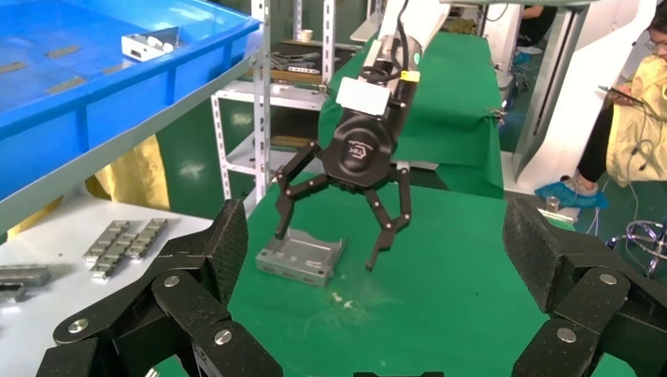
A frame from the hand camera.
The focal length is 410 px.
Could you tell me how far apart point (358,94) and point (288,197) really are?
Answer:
Approximately 12 cm.
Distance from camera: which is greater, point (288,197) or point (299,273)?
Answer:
Point (299,273).
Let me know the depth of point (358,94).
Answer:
Approximately 37 cm.
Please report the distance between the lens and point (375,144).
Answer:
Approximately 38 cm.
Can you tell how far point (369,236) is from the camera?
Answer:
Approximately 62 cm.
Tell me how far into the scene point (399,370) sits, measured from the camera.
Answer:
Approximately 44 cm.
